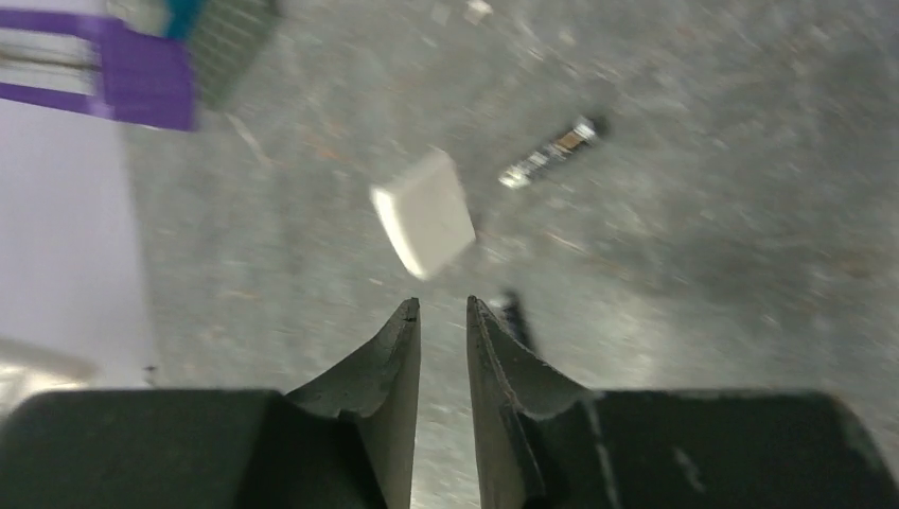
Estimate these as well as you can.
[request] Is the purple stand seen at (144, 84) to your left, gripper-wise? (Y/N)
[reply] Y
[request] How far is it, along the gripper's heading, from the fingertips to the purple stand seen at (144, 84)? Answer in a sentence.
[reply] The remaining forward travel before the fingers are even with the purple stand seen at (144, 84) is 27.4 cm.
